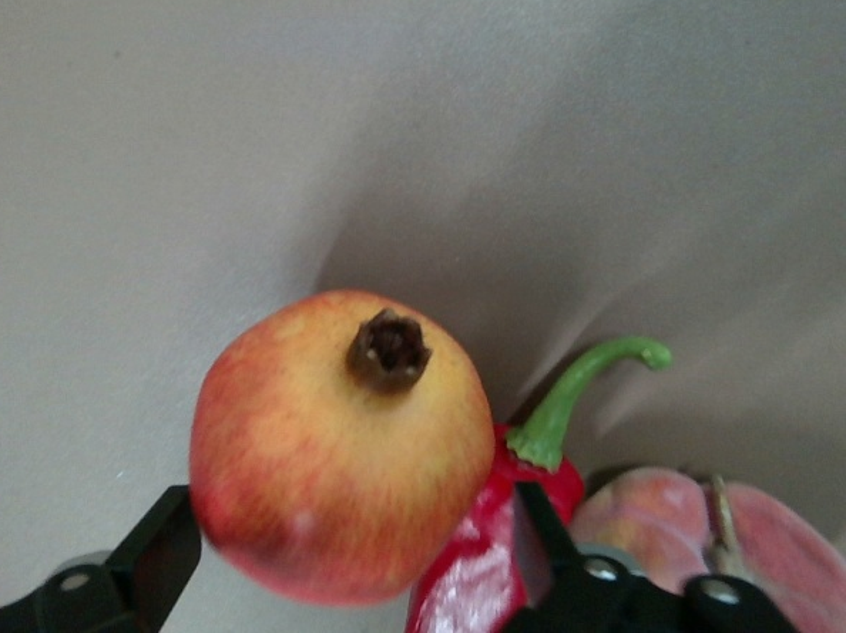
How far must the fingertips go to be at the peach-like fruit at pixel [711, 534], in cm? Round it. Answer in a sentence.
The peach-like fruit at pixel [711, 534] is located 10 centimetres from the end effector's fingertips.
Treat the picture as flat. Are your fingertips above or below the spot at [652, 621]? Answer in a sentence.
In the picture, the fingertips are above the spot at [652, 621].
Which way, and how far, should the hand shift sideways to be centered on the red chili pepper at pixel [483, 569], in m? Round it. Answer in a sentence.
The left/right displacement of the red chili pepper at pixel [483, 569] relative to the tool tip is 0.04 metres to the right.
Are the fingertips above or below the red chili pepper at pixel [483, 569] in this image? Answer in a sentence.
The fingertips appear above the red chili pepper at pixel [483, 569] in the image.
